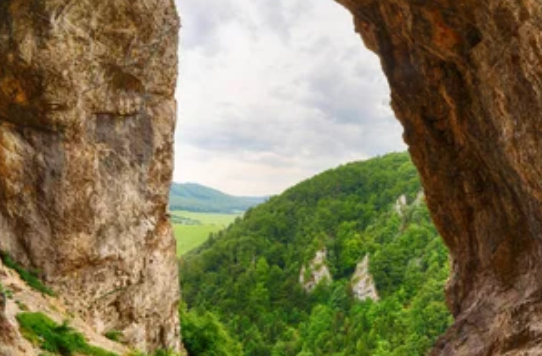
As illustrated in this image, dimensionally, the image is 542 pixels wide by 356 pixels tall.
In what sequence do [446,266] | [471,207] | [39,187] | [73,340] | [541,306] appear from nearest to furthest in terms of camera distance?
[541,306] < [471,207] < [73,340] < [39,187] < [446,266]

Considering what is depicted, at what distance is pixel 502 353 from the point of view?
1404 centimetres

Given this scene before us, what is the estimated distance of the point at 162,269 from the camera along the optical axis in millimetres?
29948

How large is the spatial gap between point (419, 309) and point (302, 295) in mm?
20850

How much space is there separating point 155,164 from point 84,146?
4.16 metres

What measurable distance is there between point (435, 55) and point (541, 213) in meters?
3.69

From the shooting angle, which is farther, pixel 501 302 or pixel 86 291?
pixel 86 291

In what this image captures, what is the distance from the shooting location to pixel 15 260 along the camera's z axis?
24457mm

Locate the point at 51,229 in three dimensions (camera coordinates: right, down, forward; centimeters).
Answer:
(-795, 187, 2506)

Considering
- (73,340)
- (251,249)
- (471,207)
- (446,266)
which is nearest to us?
(471,207)

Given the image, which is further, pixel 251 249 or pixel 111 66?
pixel 251 249

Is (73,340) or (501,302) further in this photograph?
(73,340)

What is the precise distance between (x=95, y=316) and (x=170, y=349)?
4469 millimetres

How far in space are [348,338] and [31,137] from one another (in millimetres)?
38447

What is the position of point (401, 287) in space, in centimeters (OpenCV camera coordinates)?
(1137, 962, 6266)

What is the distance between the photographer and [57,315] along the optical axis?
75.4ft

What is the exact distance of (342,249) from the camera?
7635 centimetres

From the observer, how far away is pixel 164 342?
29208 mm

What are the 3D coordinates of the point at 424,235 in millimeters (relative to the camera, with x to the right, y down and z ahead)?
(15170, 5624, 70581)

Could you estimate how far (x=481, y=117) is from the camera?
45.9 ft

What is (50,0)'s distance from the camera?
22082 millimetres

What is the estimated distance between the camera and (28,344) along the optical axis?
18519 mm

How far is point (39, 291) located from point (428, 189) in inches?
557
